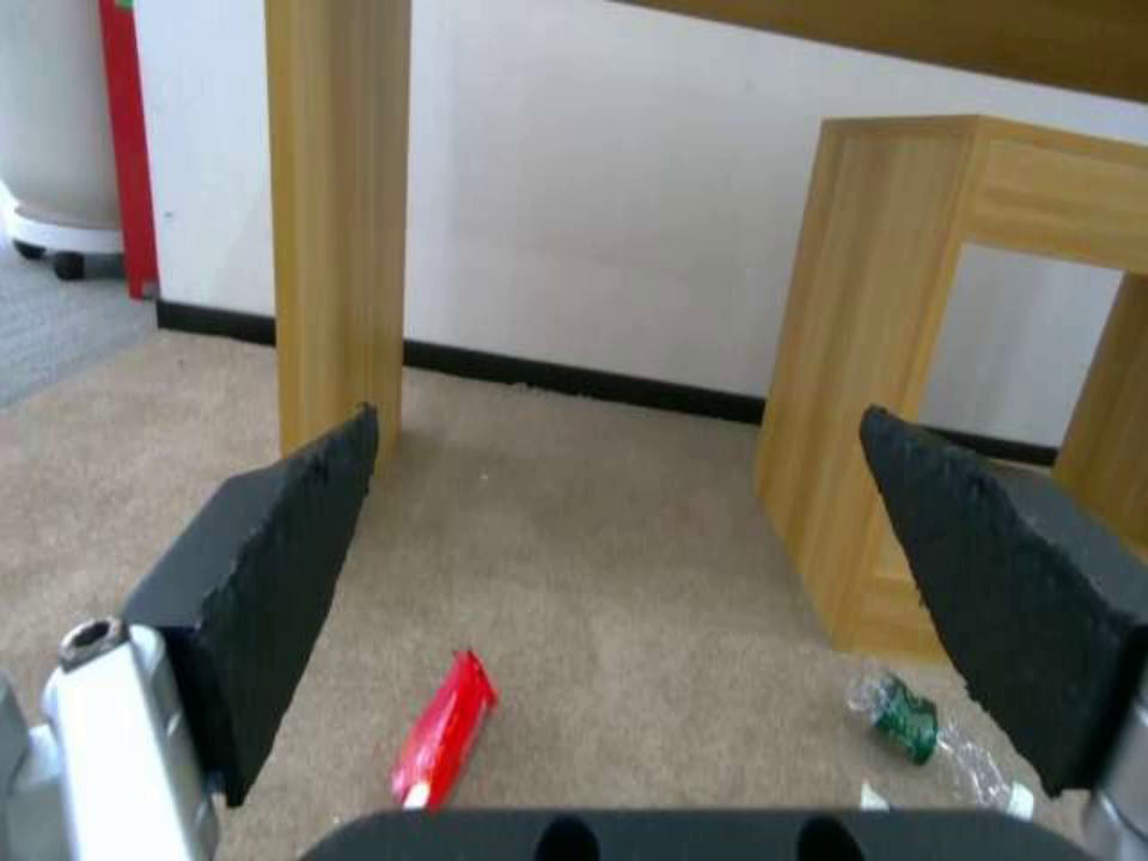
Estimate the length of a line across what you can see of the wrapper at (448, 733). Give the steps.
True size ≈ 5.1 cm
Opposite edges: (417, 718), (472, 746)
Apparent size = √((472 - 417)² + (746 - 718)²) = 62 px
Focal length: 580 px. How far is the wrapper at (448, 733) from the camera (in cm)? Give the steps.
Distance = focal length · true size / apparent size = 580 · 5.1 / 62 = 47.7 cm
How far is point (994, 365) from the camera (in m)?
1.26
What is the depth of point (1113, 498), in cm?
94.4
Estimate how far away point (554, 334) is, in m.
1.24
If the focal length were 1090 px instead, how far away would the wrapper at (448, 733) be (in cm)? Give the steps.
Distance = focal length · true size / apparent size = 1090 · 5.1 / 62 = 89.7 cm
